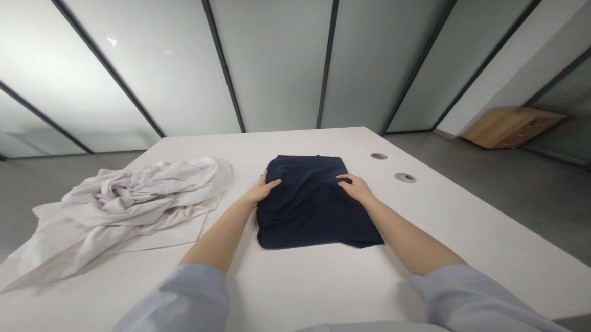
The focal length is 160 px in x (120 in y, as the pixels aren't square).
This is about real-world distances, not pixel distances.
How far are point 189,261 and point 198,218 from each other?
0.174 metres

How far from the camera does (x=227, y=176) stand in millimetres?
560

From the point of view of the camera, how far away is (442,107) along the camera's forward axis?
2.352 m

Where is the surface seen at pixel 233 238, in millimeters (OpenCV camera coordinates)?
(-133, 206, 328)

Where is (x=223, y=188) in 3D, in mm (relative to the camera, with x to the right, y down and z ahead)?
(-240, 99, 515)

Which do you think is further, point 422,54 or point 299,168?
point 422,54

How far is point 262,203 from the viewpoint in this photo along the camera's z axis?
17.30 inches

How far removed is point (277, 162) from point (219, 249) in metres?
0.409

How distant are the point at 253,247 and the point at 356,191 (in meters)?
0.318

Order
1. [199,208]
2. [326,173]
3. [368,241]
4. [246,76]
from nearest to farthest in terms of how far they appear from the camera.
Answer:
[368,241]
[199,208]
[326,173]
[246,76]

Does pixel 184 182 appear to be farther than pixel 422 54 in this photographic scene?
No

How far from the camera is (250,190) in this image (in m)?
0.422

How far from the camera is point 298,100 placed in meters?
1.871

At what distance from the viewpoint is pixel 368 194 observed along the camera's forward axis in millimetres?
432

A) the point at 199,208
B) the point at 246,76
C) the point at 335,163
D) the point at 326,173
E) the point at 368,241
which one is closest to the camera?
the point at 368,241

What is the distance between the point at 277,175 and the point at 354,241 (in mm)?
313

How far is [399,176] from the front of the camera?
1.928 feet

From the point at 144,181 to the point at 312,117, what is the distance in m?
1.960

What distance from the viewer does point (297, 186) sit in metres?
0.500

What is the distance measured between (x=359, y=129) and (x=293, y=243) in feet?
3.079

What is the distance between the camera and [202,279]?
243mm

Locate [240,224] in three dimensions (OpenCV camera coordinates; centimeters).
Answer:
(-12.6, 17.7, 35.6)

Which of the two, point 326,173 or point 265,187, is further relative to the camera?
point 326,173
